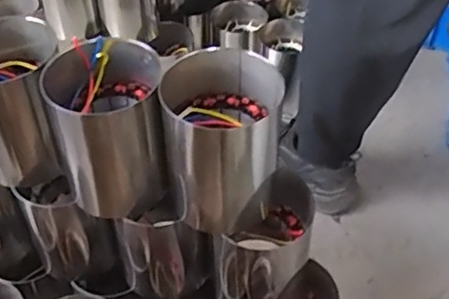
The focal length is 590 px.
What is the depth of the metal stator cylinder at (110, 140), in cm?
65.4
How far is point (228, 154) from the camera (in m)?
0.581
